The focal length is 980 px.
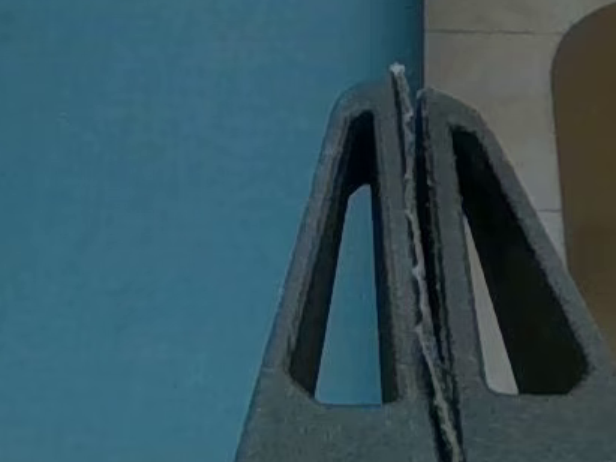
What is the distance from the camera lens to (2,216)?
0.695 m

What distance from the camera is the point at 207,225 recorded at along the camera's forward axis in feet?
2.242

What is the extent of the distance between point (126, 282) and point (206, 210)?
7.6cm

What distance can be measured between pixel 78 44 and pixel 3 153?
0.122 meters

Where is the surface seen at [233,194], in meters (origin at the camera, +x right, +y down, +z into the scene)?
(-0.053, -0.028, 0.697)

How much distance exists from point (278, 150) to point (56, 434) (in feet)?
0.826

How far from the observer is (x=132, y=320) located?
64.3 cm

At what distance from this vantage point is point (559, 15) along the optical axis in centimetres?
143.8

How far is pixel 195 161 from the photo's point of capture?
0.715 m

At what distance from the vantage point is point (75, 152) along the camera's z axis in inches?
28.60

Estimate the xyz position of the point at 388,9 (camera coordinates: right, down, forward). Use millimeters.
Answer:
(68, -187, 803)

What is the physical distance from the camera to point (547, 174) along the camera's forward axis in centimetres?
127.1

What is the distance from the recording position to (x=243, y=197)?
2.281ft

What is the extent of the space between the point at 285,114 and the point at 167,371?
0.733ft

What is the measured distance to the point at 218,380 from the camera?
2.030ft

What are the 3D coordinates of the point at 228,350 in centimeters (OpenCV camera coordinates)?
(-5.0, 7.4, 63.0)

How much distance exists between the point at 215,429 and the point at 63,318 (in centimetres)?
13.0
